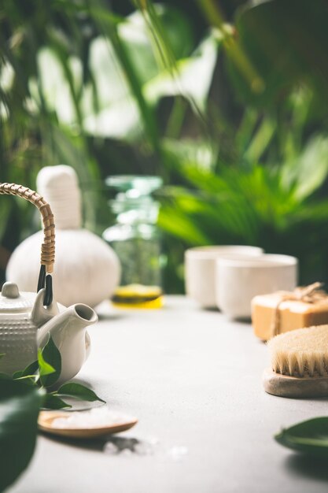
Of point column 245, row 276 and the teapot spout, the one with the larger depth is point column 245, row 276.
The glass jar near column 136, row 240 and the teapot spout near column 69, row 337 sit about 38.4 cm from each other.
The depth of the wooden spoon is 68.5 cm.
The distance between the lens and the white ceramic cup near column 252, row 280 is 100.7 cm.
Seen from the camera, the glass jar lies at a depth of 114.1 cm.
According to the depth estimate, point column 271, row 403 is 76.3 cm from the camera.
